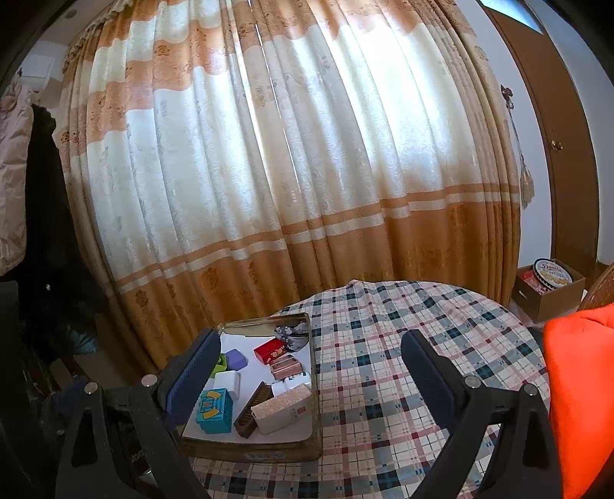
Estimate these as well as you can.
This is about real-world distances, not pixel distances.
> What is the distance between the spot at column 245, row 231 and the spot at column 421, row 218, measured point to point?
60.4 cm
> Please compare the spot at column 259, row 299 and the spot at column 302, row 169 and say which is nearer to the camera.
The spot at column 302, row 169
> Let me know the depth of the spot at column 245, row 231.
75.6 cm
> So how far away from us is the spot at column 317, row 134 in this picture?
63.0 cm
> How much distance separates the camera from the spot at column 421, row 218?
75.0 cm
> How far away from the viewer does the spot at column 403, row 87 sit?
60.3 cm
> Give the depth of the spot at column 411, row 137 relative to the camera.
66.5 cm
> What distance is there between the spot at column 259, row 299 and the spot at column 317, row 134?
57.0 cm
